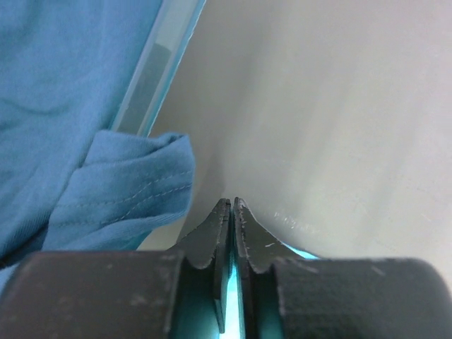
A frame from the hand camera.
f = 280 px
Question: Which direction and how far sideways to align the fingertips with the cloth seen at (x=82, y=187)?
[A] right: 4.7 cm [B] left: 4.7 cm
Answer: B

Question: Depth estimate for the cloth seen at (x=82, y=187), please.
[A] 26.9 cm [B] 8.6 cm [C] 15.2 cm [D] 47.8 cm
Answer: B

